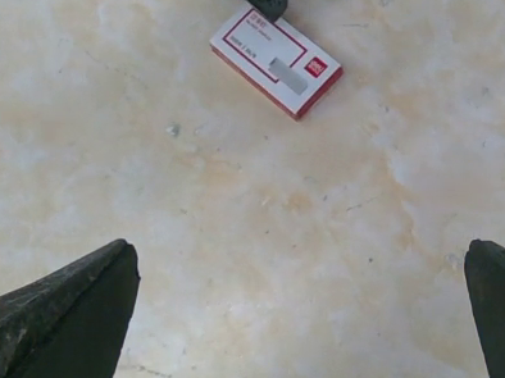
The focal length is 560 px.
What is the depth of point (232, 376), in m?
0.282
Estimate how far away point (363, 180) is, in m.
0.301
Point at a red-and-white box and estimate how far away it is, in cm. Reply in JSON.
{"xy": [272, 54], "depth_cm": 31.2}
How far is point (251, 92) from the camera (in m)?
0.320
